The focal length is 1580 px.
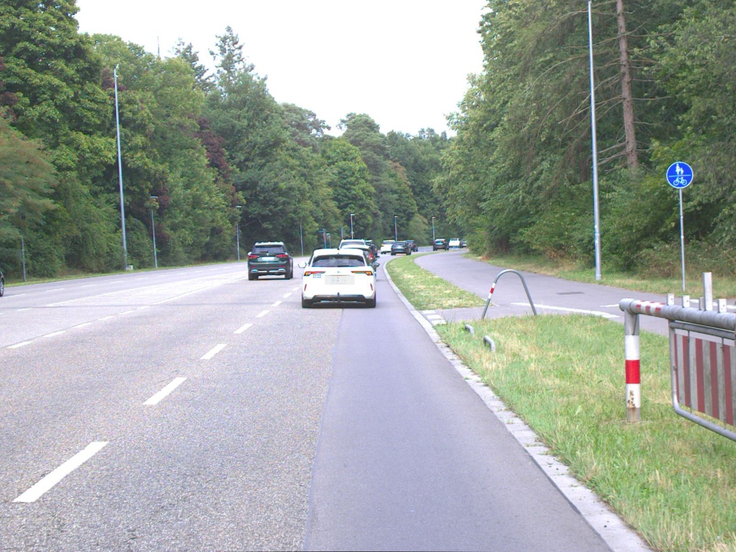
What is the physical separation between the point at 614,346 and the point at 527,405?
762 cm

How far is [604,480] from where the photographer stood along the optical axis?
988 cm

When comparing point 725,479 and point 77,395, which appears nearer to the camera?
point 725,479

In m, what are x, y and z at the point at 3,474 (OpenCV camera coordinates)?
(-2.52, 1.36, 10.85)

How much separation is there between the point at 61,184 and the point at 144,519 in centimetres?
7145

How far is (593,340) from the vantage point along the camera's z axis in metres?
22.7

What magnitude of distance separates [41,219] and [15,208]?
4.71 m

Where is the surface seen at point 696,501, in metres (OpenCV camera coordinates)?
(1.85, 1.26, 8.90)

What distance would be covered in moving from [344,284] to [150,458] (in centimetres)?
2464

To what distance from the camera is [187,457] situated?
11732 millimetres

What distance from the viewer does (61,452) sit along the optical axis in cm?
1204

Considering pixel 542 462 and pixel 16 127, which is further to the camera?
pixel 16 127

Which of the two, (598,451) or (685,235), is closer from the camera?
(598,451)

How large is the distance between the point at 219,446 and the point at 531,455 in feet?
7.93

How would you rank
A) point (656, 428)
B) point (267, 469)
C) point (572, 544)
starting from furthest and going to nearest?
point (656, 428), point (267, 469), point (572, 544)

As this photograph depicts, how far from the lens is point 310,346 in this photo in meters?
24.0

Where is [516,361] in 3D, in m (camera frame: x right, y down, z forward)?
(1.81, 1.04, 19.30)

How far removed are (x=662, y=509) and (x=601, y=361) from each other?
36.1ft

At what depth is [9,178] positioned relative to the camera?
72.4m

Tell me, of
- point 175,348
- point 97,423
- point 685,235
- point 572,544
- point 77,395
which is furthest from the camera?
point 685,235

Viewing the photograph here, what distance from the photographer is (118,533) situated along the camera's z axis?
8613 mm

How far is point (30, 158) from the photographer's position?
73668 mm

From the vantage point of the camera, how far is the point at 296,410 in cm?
1501
